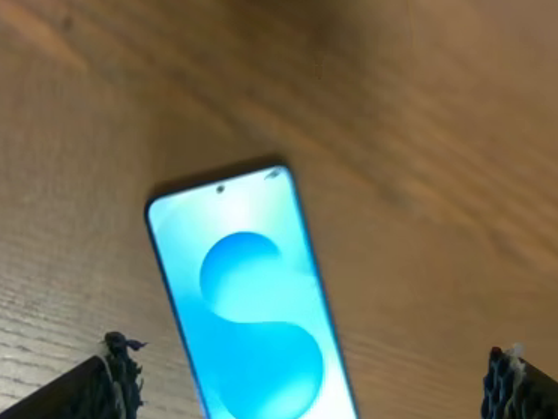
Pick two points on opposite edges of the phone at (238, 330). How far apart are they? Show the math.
True size ≈ 7.2 cm
Edge pixels: (185, 345), (325, 307)
Apparent size = √((325 − 185)² + (345 − 307)²) = 145 px
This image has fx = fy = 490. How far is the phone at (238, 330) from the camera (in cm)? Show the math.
Distance = focal length × true size ÷ apparent size = 490 × 7.2 ÷ 145 = 24.3 cm
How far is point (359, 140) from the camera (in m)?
0.273
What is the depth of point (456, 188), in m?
0.296
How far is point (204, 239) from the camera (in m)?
0.233
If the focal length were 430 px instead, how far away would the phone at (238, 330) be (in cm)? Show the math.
Distance = focal length × true size ÷ apparent size = 430 × 7.2 ÷ 145 = 21.4 cm
